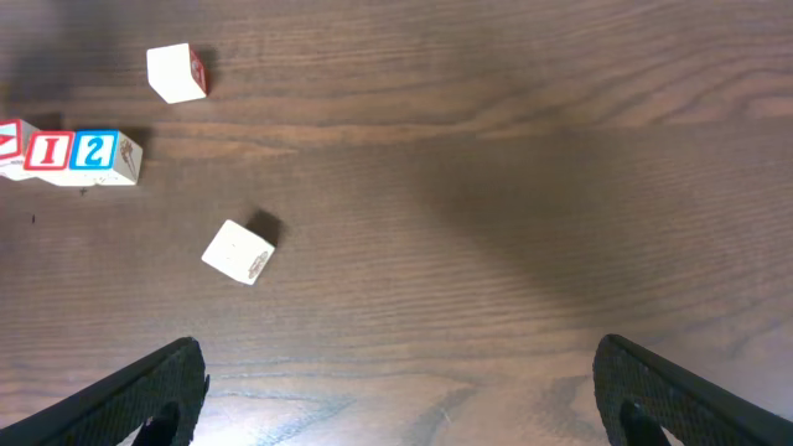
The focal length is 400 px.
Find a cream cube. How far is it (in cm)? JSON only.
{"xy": [17, 130], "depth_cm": 27.4}
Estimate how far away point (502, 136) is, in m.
0.315
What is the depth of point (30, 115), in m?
0.312
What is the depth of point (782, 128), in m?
0.322
